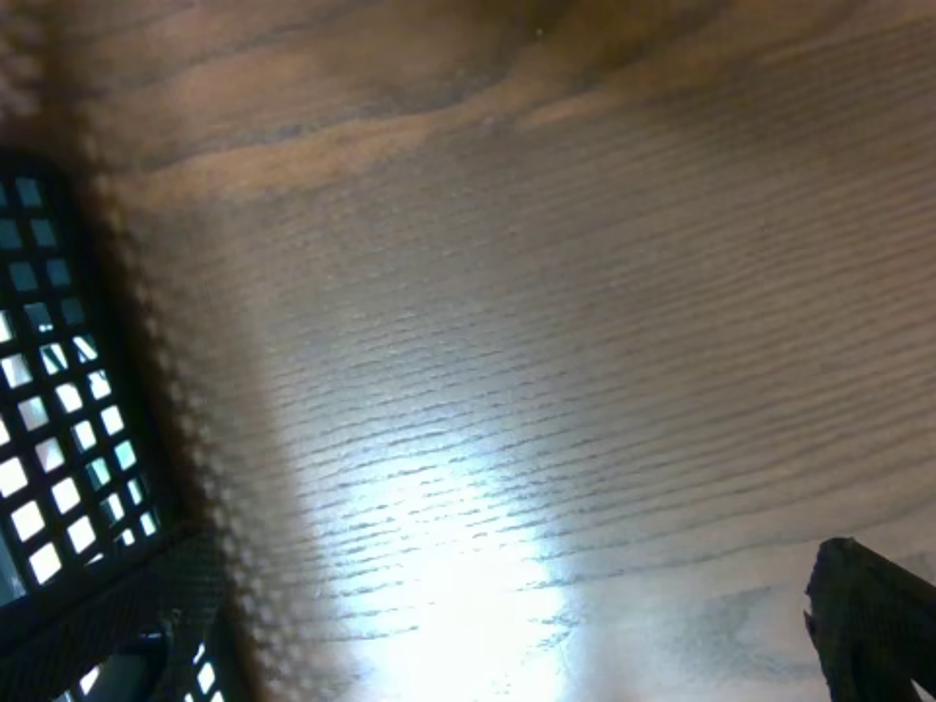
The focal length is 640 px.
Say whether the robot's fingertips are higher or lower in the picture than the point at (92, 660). Higher.
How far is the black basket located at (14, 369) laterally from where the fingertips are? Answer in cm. Left by 13.2cm.
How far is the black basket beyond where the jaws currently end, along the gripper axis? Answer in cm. 7.6cm.
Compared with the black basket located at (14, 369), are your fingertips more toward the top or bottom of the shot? Bottom.
